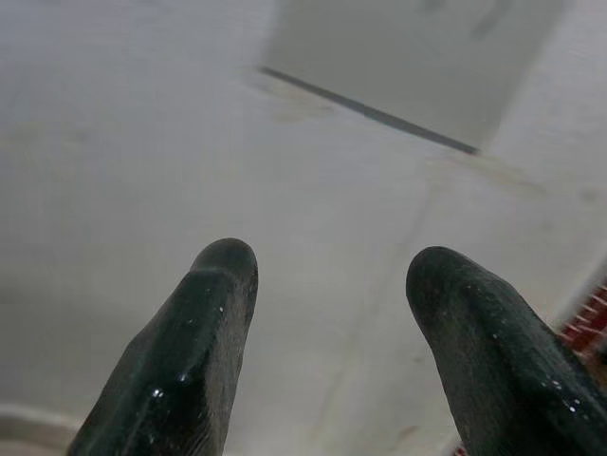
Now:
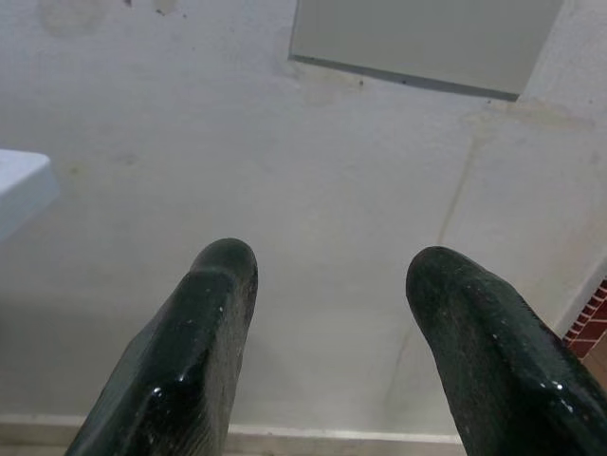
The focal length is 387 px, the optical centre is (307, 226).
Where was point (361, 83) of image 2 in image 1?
[329, 108]
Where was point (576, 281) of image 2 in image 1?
hidden
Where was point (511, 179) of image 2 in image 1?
[466, 231]
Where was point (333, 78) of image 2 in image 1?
[301, 97]
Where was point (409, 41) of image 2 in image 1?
[378, 76]
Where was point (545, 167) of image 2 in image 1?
[502, 226]
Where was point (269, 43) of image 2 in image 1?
[244, 52]
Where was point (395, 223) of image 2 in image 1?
[345, 252]
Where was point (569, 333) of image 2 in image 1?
hidden
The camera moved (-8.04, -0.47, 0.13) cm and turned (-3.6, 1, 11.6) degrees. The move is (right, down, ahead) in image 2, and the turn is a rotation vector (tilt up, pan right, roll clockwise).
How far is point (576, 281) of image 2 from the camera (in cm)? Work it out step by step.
Match in image 1: hidden, so can't triangulate
Depth by eye ≈ 66.5 cm
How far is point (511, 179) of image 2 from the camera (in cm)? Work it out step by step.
Match in image 1: (466, 231)
Lens distortion: small
With the camera's turn undone = (466, 231) rotated by (3.6, -1, -11.6) degrees = (454, 176)
Shift in x = 454 − 511 = -57 px
Pixels from centre = 454 − 307 = 147 px
Depth = (focal length × move right − pixels from centre × move ahead) / shift = (387 × (-8.04) − 147 × 0.13) / (-57) = (-3111.48 − 19.11) / (-57) = -3130.59 / (-57) = 54.9 cm
